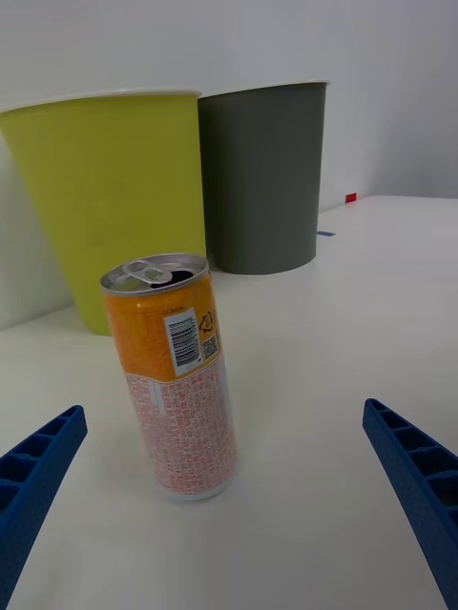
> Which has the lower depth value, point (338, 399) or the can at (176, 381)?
can at (176, 381)
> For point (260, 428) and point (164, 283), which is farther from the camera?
point (260, 428)
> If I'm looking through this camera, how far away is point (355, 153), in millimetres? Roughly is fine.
824
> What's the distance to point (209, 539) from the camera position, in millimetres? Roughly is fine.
191
